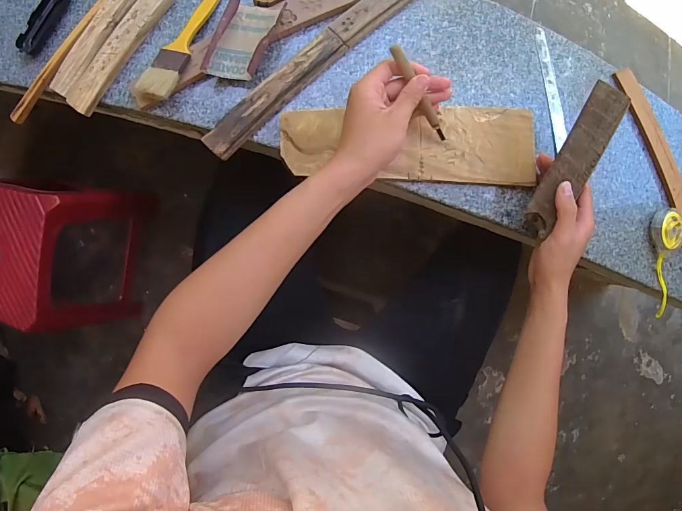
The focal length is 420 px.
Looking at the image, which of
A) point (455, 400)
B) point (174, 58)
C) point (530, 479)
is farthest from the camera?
point (455, 400)

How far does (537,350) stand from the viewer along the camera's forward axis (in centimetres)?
43.4

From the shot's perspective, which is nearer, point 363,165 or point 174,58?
point 363,165

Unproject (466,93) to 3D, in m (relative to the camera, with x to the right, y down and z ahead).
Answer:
(0.159, -0.208, 0.485)

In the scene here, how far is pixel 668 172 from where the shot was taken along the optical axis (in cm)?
49.9

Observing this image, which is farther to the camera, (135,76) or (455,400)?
(455,400)

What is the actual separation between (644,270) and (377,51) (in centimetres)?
51.0

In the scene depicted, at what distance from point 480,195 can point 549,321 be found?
176 mm

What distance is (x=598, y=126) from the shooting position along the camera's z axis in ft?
1.22

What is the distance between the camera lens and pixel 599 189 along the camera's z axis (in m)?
0.50

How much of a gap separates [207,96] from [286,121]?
11.1 centimetres

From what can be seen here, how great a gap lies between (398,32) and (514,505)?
58.9 centimetres

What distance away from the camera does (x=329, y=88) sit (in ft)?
1.56

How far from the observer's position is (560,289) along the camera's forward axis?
0.43 m

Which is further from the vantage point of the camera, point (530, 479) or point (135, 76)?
point (135, 76)

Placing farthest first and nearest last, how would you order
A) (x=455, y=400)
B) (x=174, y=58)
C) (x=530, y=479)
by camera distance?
1. (x=455, y=400)
2. (x=174, y=58)
3. (x=530, y=479)

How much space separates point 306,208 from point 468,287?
0.33 metres

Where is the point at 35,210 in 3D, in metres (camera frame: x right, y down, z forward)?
(-0.587, -0.087, 0.635)

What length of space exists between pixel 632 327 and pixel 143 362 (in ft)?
5.21

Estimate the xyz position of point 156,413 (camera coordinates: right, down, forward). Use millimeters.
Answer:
(-139, 117, 273)

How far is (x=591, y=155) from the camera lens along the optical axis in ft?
1.26

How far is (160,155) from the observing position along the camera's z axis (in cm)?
109.8

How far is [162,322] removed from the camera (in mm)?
350
